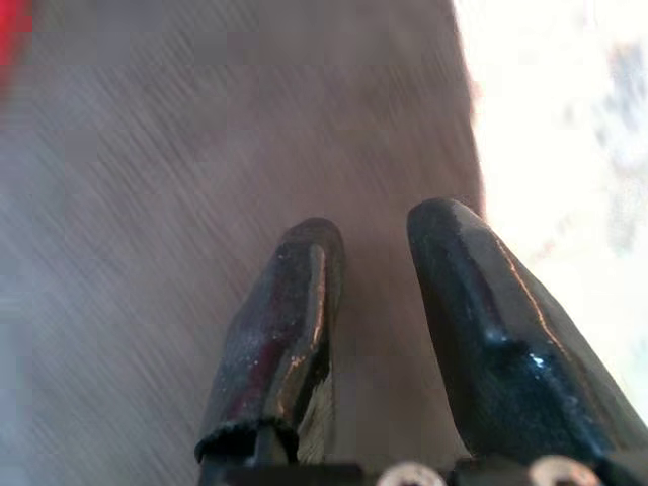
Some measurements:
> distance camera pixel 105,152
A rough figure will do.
11cm
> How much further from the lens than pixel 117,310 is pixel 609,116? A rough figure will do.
68cm
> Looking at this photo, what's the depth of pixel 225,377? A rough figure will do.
6cm
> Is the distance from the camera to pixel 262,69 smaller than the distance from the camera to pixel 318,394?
nope
